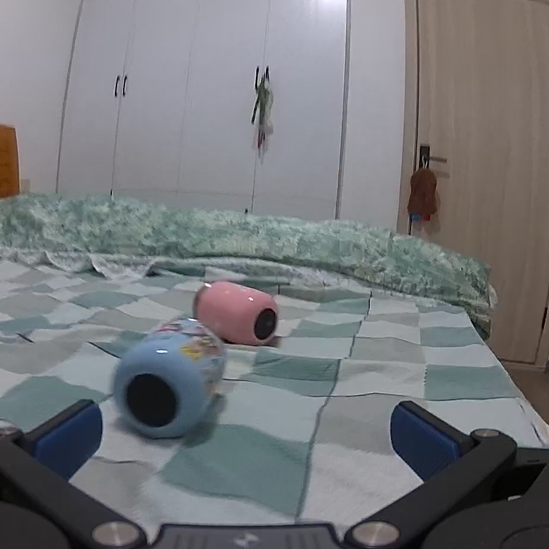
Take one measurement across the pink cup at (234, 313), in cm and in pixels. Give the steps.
Actual size ≈ 12.7 cm
Endpoints: (193, 302), (276, 324)
Size in pixels = √((276 − 193)² + (324 − 302)²) = 86 px
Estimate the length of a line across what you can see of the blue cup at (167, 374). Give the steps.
Actual size ≈ 7.8 cm
Endpoints: (136, 343), (205, 413)
Size in pixels = √((205 − 136)² + (413 − 343)²) = 98 px
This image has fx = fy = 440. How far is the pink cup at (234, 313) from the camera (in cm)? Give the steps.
Distance from the camera = focal length × actual size / size in pixels = 440 × 12.7 / 86 = 65.0 cm
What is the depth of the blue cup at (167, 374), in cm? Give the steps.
Distance from the camera = focal length × actual size / size in pixels = 440 × 7.8 / 98 = 35.0 cm
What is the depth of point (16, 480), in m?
0.068
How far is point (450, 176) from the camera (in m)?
1.963
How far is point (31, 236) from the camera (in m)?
1.244
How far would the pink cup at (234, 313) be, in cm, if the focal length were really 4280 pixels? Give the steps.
Distance from the camera = focal length × actual size / size in pixels = 4280 × 12.7 / 86 = 632.0 cm
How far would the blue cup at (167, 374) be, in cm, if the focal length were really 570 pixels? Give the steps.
Distance from the camera = focal length × actual size / size in pixels = 570 × 7.8 / 98 = 45.4 cm
